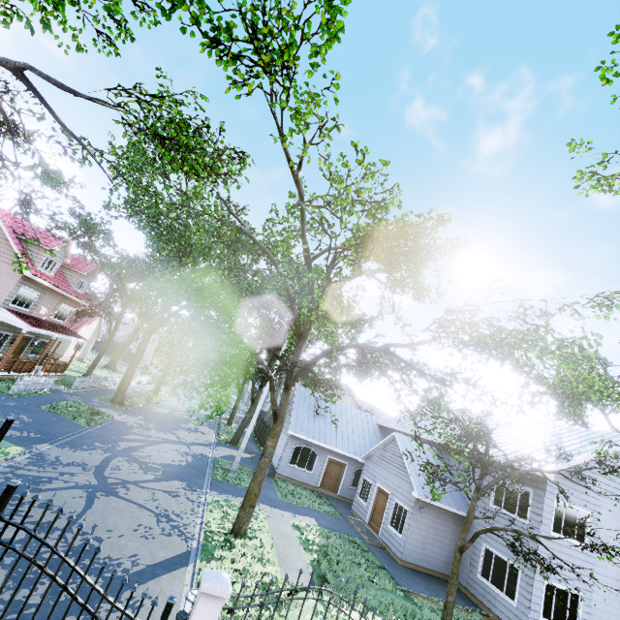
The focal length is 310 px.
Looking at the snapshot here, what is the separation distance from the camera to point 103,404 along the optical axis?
75.6ft

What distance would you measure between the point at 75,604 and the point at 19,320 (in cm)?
1832

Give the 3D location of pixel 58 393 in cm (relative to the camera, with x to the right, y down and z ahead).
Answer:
(-1697, 566, 2092)

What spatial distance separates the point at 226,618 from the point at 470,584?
41.0 feet

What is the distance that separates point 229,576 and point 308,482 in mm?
19158

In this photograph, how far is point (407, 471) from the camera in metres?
16.8

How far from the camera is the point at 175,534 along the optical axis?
1025cm

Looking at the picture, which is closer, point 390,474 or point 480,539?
point 480,539

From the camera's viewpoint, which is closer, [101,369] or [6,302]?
[6,302]

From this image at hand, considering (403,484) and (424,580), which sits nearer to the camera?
(424,580)

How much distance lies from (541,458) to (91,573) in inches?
664

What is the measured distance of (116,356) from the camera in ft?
144

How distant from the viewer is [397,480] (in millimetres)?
17156

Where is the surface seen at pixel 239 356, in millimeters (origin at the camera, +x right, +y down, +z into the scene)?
(-2605, 1707, 11500)

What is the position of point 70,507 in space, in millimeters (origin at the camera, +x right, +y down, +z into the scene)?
(-7287, 5992, 9422)

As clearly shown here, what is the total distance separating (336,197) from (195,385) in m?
6.49

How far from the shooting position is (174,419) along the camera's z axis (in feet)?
92.5

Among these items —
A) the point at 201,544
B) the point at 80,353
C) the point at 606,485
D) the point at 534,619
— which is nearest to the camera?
the point at 201,544

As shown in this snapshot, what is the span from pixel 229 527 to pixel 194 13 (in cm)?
1524

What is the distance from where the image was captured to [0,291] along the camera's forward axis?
18.5 meters

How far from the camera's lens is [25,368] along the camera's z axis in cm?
2025

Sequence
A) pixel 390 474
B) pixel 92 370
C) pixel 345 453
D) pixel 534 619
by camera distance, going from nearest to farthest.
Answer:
pixel 534 619 < pixel 390 474 < pixel 345 453 < pixel 92 370

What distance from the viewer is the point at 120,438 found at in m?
17.4
